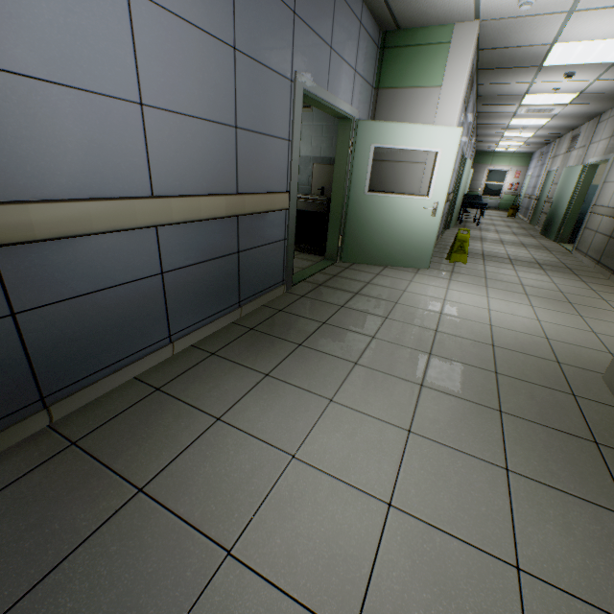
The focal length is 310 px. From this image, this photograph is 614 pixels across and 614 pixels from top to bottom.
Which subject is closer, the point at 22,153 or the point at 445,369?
the point at 22,153

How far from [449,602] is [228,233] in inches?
99.4

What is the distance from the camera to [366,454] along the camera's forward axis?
1.63 meters

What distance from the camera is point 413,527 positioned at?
1304mm

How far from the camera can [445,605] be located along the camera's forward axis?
107 centimetres

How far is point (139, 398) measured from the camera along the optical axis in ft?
6.18

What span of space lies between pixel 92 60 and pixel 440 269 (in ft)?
16.6

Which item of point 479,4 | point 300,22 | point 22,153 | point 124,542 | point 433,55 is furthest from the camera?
point 433,55

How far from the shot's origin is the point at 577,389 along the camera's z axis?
7.59ft

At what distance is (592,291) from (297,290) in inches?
180

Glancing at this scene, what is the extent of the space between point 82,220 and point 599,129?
11555 mm

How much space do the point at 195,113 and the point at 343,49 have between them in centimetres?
263

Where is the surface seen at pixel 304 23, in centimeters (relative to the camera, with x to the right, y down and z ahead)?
(-2, -260, 282)

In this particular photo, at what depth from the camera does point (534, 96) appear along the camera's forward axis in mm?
6965

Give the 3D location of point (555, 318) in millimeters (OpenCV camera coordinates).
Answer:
(2906, 129, 3584)

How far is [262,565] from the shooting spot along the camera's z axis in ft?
3.73

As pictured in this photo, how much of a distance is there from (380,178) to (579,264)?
4.82 meters

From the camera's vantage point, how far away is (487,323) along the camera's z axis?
329cm

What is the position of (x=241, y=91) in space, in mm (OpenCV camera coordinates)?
(-499, -1636, 2332)

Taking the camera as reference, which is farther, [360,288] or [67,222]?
[360,288]

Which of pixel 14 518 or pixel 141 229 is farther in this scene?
pixel 141 229

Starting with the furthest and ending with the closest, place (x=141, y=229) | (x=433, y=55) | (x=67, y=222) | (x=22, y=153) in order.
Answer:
(x=433, y=55) → (x=141, y=229) → (x=67, y=222) → (x=22, y=153)

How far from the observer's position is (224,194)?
2.36m
